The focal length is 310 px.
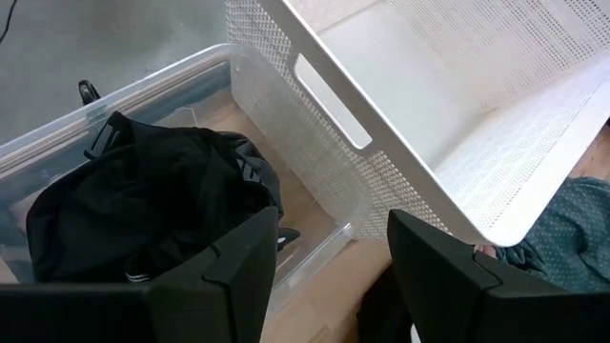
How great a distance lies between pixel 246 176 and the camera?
252mm

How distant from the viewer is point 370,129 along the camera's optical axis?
0.679 feet

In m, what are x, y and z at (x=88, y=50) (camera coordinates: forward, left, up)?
(1.226, 0.881, 0.496)

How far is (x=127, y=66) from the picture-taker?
1.253 metres

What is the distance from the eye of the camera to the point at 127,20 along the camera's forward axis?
1.310 metres

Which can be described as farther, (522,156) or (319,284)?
(319,284)

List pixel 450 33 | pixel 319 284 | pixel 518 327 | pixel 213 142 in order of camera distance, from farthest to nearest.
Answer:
pixel 450 33 > pixel 319 284 > pixel 213 142 > pixel 518 327

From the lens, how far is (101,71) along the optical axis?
1218mm

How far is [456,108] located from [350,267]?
318 millimetres

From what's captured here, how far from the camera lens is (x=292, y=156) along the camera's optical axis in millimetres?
359

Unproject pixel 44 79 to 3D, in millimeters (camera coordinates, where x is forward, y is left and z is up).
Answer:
(1151, 992, 357)

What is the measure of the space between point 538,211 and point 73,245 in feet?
0.962

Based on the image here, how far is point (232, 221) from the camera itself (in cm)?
21.8

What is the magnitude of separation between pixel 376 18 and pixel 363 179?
14.49 inches

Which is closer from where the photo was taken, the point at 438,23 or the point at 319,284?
the point at 319,284

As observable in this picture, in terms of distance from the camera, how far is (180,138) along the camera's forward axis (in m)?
0.202

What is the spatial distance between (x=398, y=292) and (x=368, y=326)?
0.052 metres
